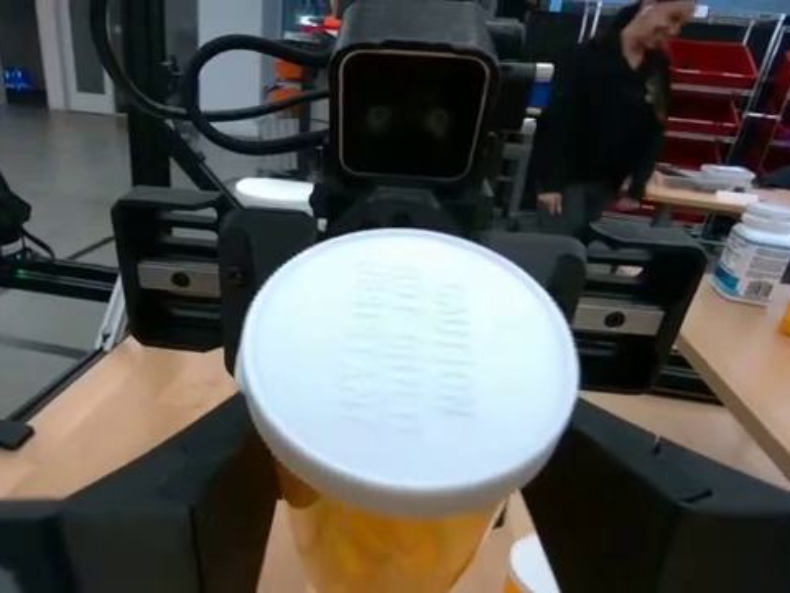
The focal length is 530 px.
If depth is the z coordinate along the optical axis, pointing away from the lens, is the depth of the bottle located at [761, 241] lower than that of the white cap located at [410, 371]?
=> no
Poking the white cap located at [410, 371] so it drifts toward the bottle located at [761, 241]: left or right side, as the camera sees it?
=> left
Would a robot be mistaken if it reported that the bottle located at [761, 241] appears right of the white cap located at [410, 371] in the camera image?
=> no
